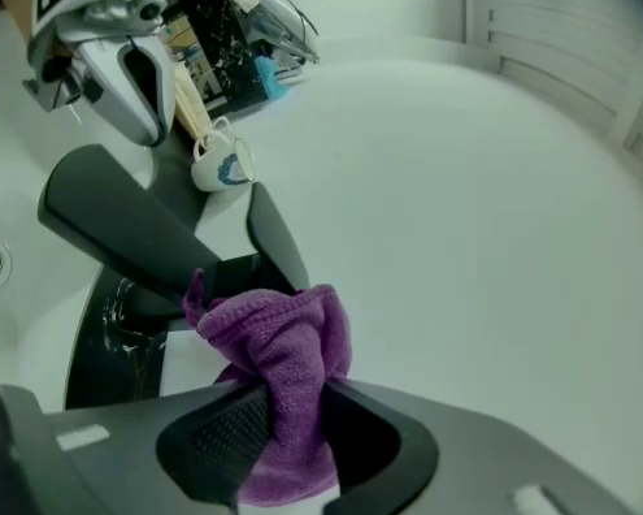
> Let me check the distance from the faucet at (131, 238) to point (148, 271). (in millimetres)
18
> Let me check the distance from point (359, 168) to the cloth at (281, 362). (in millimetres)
299
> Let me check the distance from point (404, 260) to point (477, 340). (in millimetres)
99
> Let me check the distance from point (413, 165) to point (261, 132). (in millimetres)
415
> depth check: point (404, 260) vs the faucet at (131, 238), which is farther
point (404, 260)
